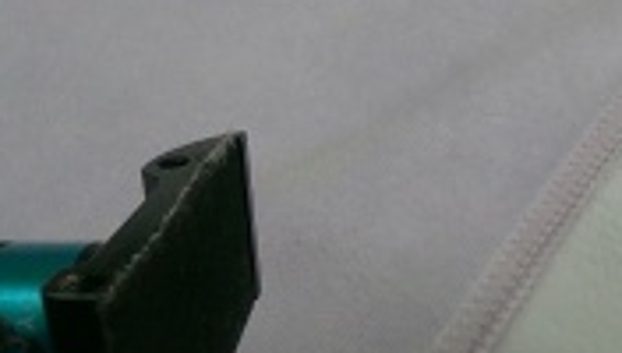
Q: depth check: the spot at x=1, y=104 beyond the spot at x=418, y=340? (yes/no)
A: yes
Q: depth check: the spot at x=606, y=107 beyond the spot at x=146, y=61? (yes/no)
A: no
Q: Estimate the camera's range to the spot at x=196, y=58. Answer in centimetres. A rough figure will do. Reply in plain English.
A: Measured from the camera, the spot at x=196, y=58 is 19 centimeters away.
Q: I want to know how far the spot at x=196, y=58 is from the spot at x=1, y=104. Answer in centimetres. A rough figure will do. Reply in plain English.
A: The actual distance between the spot at x=196, y=58 and the spot at x=1, y=104 is close to 4 centimeters.
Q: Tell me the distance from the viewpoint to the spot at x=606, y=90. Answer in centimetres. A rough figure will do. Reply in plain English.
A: The camera sees the spot at x=606, y=90 at a depth of 17 centimeters.
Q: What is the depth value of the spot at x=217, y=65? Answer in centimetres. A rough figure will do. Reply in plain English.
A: Judging by eye, the spot at x=217, y=65 is 19 centimeters from the camera.
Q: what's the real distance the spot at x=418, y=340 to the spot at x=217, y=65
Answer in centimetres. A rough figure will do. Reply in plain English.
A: As the crow flies, the spot at x=418, y=340 to the spot at x=217, y=65 is 8 centimeters.
